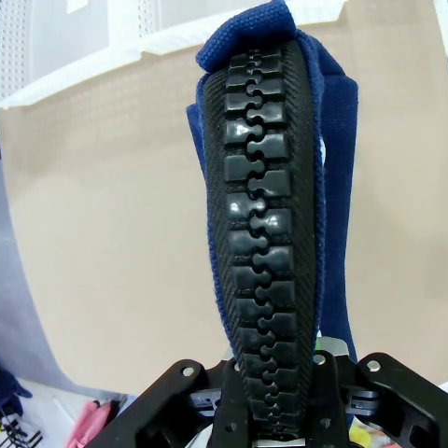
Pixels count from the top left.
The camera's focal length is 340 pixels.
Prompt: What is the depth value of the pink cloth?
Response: Approximately 1380mm.

